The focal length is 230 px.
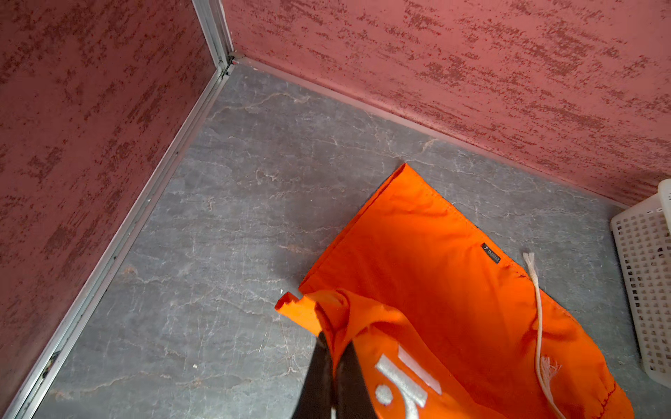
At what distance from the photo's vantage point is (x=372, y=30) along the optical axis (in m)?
0.39

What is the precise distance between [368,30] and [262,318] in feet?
1.51

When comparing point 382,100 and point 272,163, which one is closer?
point 272,163

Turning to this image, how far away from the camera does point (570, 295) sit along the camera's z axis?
1.438ft

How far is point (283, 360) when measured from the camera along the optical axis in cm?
34.1

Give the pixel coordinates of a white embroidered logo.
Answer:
(403, 384)

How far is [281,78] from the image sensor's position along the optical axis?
49.1 centimetres

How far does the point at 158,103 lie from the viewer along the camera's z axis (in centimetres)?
40.3

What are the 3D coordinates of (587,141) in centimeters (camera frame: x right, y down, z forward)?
(46.7, -11.4, 43.1)

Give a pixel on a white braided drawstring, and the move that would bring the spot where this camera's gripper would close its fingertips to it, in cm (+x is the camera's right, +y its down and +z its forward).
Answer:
(538, 311), offset (35.5, 11.6, 31.0)

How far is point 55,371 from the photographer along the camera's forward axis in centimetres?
30.2

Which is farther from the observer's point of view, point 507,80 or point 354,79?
point 354,79

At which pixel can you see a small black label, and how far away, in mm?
(491,252), 436 mm

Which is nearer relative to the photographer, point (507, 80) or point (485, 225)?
point (507, 80)

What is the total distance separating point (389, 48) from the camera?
402 mm

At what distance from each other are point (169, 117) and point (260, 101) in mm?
169

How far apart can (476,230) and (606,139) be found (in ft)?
0.87

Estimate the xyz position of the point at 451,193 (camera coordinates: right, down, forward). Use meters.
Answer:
(0.234, -0.026, 0.466)

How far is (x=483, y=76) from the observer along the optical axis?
1.279 feet

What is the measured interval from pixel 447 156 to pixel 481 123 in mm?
87
